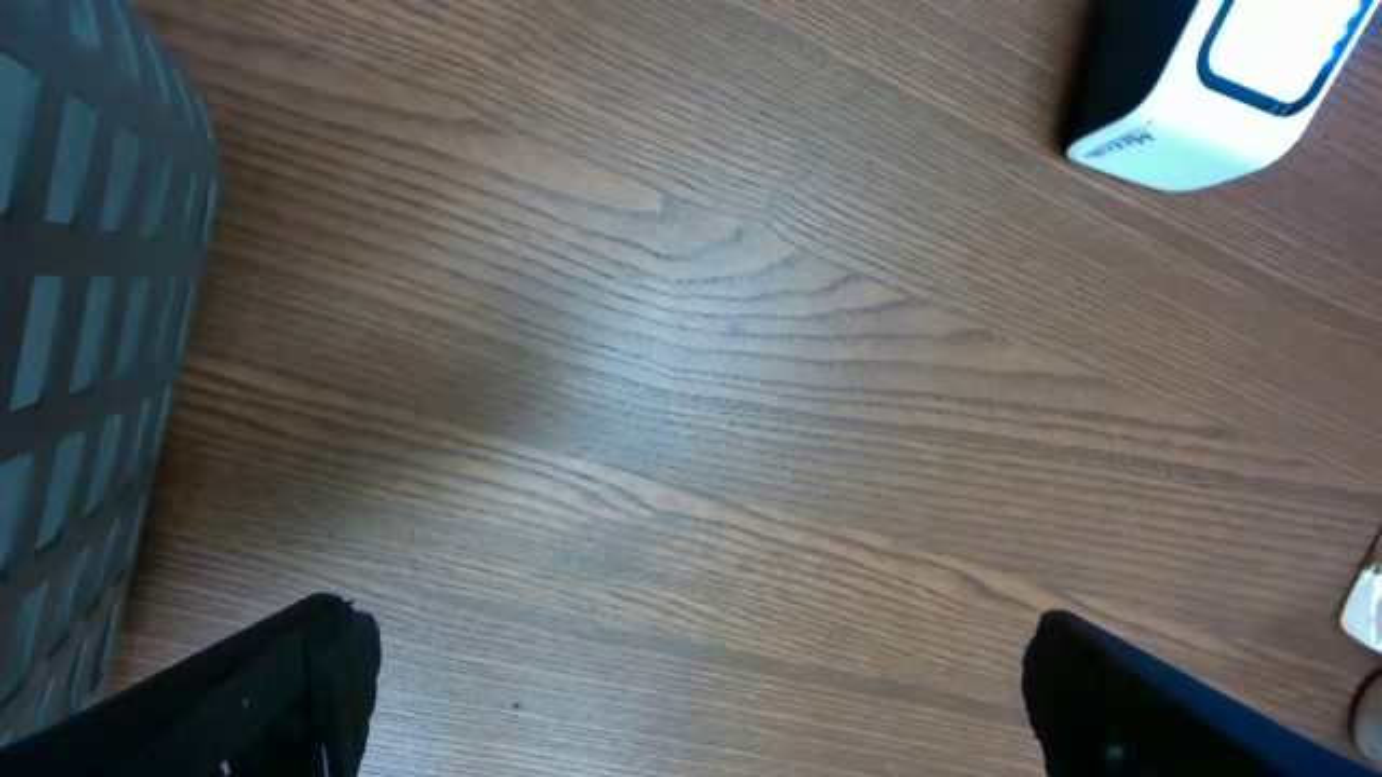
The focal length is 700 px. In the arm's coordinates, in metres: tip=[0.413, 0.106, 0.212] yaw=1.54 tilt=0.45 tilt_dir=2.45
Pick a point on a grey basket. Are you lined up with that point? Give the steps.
Grey basket: pixel (87, 324)
Going straight down, the gripper lands at: (547, 415)
Error right in the image: about -0.112 m
Error up in the image: about 0.041 m
Image right, in the arm's axes = (cos(yaw), sin(yaw)) = (cos(1.54), sin(1.54)) = (0.031, 1.000)
Image up, in the arm's axes = (-sin(yaw), cos(yaw)) = (-1.000, 0.031)
Move = error right * image right + error up * image up = -0.112 * (0.031, 1.000) + 0.041 * (-1.000, 0.031) = (-0.044, -0.111) m
Goal = tip + move = (0.413, 0.106) + (-0.044, -0.111) = (0.369, -0.005) m
Distance to move = sqrt((-0.044)^2 + (-0.111)^2) = 0.119 m
Lined up (within 0.02 m)? 0.119 >= 0.02, so no
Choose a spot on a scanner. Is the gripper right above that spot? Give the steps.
Scanner: pixel (1221, 87)
Going straight down, the gripper lands at: (547, 415)
Error right in the image: about 0.283 m
Error up in the image: about 0.146 m
Image right, in the arm's axes = (cos(yaw), sin(yaw)) = (cos(1.54), sin(1.54)) = (0.031, 1.000)
Image up, in the arm's axes = (-sin(yaw), cos(yaw)) = (-1.000, 0.031)
Move = error right * image right + error up * image up = 0.283 * (0.031, 1.000) + 0.146 * (-1.000, 0.031) = (-0.137, 0.288) m
Goal = tip + move = (0.413, 0.106) + (-0.137, 0.288) = (0.276, 0.394) m
Distance to move = sqrt((-0.137)^2 + 0.288^2) = 0.319 m
Lined up (within 0.02 m)? 0.319 >= 0.02, so no
